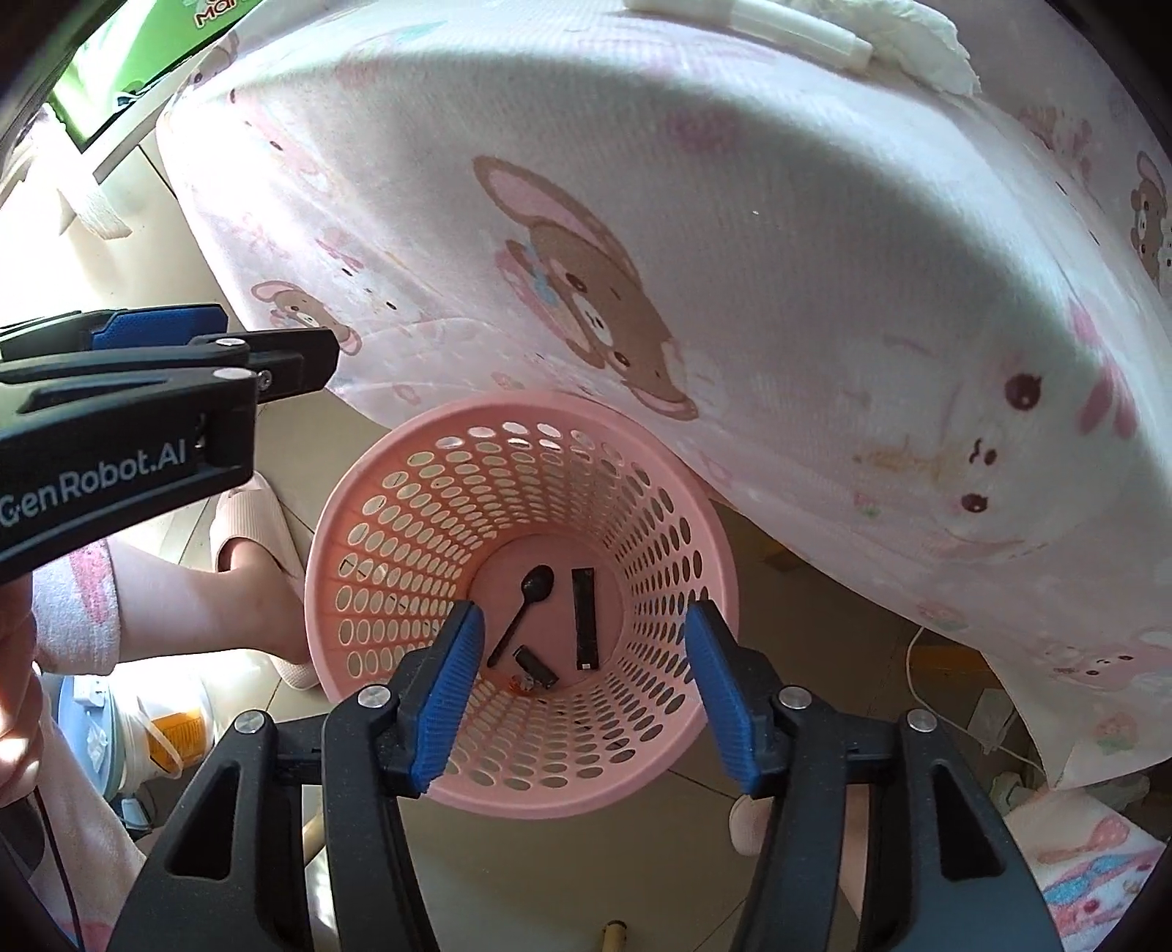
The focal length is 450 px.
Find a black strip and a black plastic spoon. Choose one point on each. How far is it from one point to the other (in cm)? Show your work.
Black strip: at (584, 619), depth: about 43.2 cm
Black plastic spoon: at (532, 594), depth: about 43.8 cm
Gap in the image plane: about 5.7 cm
Depth gap = 43.8 - 43.2 = 0.6 cm
Straight-line distance = sqrt(gap in the image plane^2 + depth gap^2) = sqrt(5.7^2 + 0.6^2) = 5.7 cm
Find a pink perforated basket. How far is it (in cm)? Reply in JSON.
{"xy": [411, 512], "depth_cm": 30.6}
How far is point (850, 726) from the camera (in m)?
0.066
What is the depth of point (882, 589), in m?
0.150
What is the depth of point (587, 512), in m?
0.384
